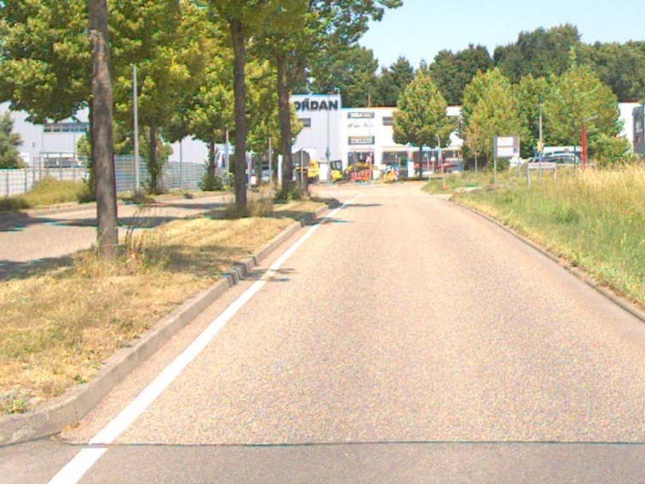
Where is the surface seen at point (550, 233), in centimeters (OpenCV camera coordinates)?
(369, -13, 2239)

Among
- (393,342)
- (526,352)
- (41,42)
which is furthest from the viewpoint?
(41,42)

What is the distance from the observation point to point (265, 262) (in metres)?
18.9

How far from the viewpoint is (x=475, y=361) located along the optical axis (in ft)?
32.7

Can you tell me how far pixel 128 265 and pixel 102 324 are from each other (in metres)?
3.59

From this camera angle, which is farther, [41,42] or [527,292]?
[41,42]

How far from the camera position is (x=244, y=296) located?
14622 mm

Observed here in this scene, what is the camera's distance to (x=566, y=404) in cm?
817

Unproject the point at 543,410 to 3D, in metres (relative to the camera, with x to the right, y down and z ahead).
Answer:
(1.27, 0.92, 8.03)

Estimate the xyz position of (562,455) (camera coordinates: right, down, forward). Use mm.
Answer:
(1192, 1006, 6927)

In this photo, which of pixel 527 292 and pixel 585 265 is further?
pixel 585 265

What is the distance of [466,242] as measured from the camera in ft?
75.1

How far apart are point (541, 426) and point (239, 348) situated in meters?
3.73

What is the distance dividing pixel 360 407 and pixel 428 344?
2.58 m

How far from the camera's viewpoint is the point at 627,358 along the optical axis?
388 inches

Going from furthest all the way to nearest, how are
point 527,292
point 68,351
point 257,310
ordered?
1. point 527,292
2. point 257,310
3. point 68,351

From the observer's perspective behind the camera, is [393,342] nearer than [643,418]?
No

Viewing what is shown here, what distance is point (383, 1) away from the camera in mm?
40904

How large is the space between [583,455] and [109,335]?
4918 millimetres

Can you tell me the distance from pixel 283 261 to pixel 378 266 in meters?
1.49

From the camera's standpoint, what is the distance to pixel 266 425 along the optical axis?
7.85m

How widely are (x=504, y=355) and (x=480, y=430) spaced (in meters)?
2.63

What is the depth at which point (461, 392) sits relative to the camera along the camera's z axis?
8.63 metres
